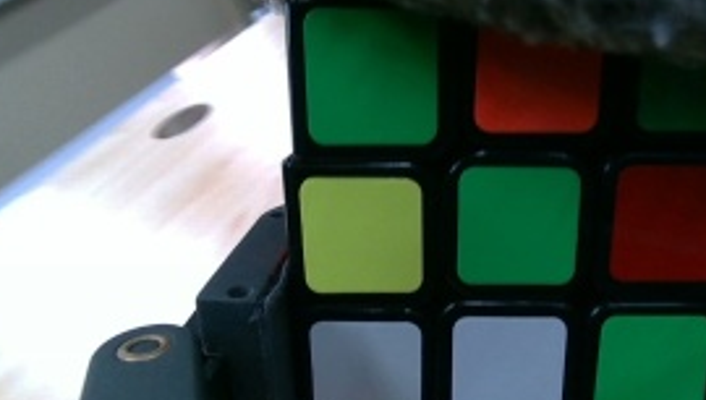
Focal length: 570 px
how far is the surface at (x=100, y=98) from the multicoloured puzzle cube at (x=511, y=218) in real life around 1675 mm
Is the surface at (x=320, y=179) or is the surface at (x=100, y=98) the farther one from the camera? the surface at (x=100, y=98)
Who's closer to the camera, the multicoloured puzzle cube at (x=511, y=218) or the surface at (x=9, y=129)? the multicoloured puzzle cube at (x=511, y=218)
Find out if the surface at (x=215, y=257) is farther than 510 mm from the camera
Return a boolean. false
Estimate the camera's range to the surface at (x=126, y=341). around 75 mm
is the surface at (x=398, y=322) more distant from the lens than the surface at (x=90, y=267)
Return a boolean. false
What's the straight distance from the surface at (x=90, y=267) over to the surface at (x=398, y=322)? around 311 mm
